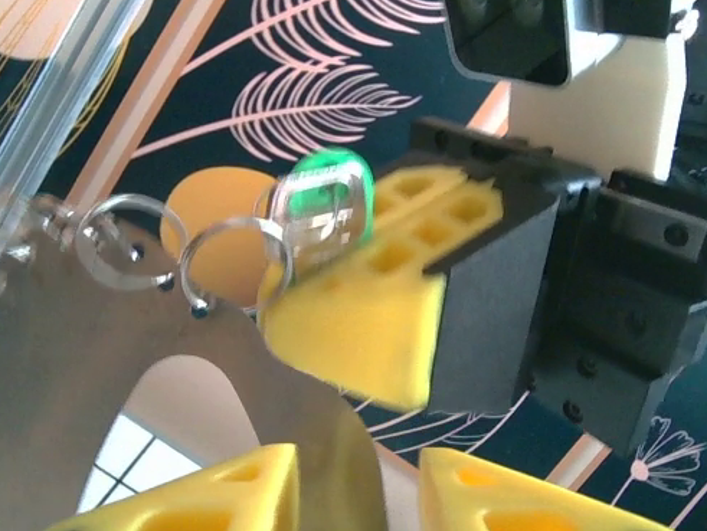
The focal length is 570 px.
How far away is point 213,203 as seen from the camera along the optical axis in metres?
0.692

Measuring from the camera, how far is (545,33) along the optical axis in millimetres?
137

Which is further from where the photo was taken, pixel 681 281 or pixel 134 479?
pixel 134 479

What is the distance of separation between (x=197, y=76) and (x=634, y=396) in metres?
0.632

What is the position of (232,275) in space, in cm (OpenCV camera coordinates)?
(-15.1, 1.3, 70.8)

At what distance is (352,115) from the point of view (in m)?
0.665

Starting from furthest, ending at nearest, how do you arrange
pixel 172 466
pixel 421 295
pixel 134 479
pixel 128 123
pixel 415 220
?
pixel 128 123
pixel 172 466
pixel 134 479
pixel 415 220
pixel 421 295

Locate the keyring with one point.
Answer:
(329, 203)

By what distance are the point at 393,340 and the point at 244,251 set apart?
59.8cm

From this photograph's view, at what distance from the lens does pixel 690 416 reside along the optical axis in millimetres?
718

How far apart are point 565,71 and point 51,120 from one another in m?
0.670

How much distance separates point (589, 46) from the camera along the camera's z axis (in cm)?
13.5

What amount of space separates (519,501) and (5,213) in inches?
29.95

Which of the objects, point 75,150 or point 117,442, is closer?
point 117,442

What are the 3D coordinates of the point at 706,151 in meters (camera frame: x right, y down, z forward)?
(0.125, -0.040, 0.201)

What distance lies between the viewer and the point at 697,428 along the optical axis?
721 mm

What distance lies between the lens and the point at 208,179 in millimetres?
687

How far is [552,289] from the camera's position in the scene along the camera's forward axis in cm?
15.5
